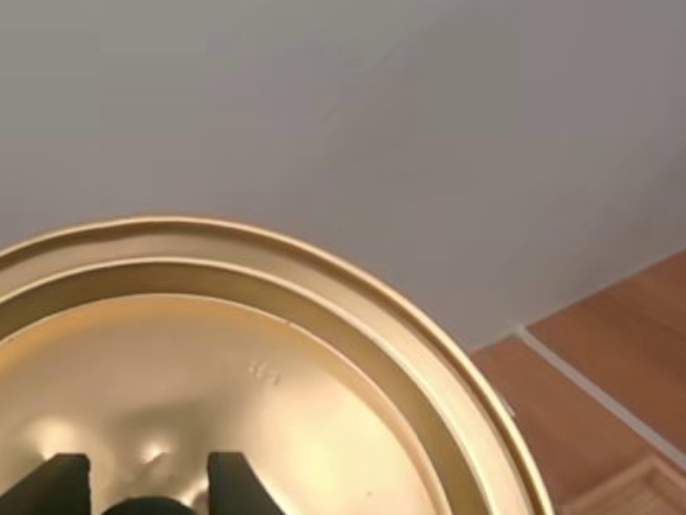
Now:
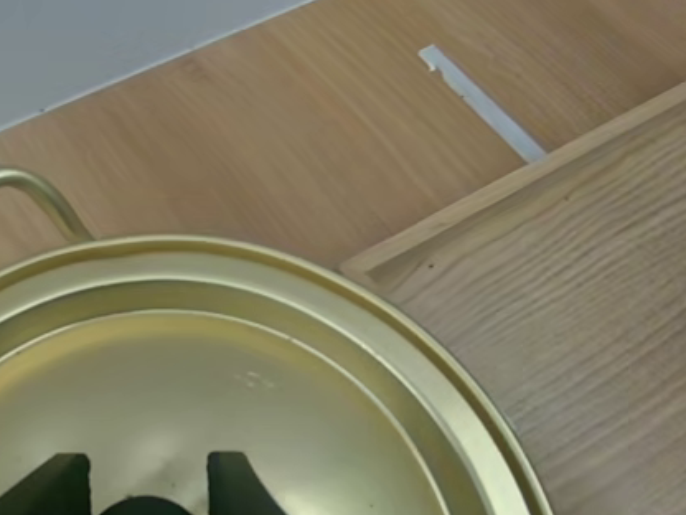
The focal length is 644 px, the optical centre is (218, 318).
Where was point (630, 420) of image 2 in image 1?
out of view
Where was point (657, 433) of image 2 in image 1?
out of view
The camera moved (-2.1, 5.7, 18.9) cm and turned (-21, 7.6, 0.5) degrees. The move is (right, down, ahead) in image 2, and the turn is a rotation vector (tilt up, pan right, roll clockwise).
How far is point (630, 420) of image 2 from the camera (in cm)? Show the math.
Same point in image 1: out of view, so can't triangulate
Depth by eye ≈ 24.0 cm
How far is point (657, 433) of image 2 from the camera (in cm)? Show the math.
Same point in image 1: out of view, so can't triangulate
Depth by eye ≈ 23.7 cm
